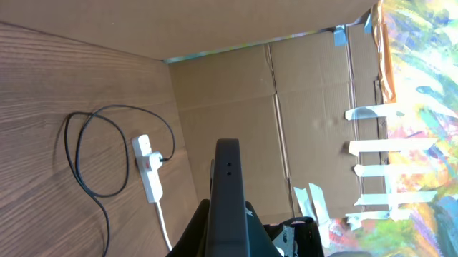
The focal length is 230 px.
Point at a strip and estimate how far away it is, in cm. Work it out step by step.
Position in the image: (411, 143)
Opposite edges: (348, 148), (433, 144)
Size in pixels = √((433 - 348)² + (148 - 144)²) = 85 px
Real size ≈ 33.4 cm
Distance from the camera = focal length × real size / size in pixels = 230 × 33.4 / 85 = 90.4 cm
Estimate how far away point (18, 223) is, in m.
0.353
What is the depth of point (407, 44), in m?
0.897
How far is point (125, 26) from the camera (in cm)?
50.8
